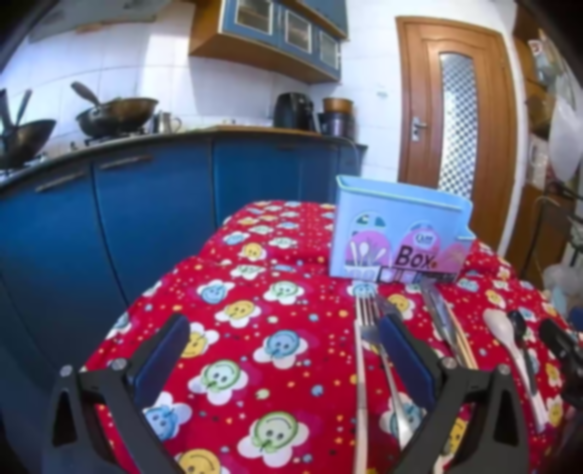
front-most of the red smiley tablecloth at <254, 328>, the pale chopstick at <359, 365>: The pale chopstick.
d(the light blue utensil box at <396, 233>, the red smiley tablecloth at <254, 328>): 17cm.
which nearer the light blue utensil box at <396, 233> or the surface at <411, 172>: The light blue utensil box at <396, 233>.
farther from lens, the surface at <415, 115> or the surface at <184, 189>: The surface at <415, 115>.
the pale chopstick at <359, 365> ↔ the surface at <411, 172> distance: 158cm.
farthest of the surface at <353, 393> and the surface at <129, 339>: The surface at <129, 339>.
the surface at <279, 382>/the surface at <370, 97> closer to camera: The surface at <279, 382>.
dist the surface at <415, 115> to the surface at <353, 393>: 168cm.
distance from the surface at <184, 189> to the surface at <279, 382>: 64cm.
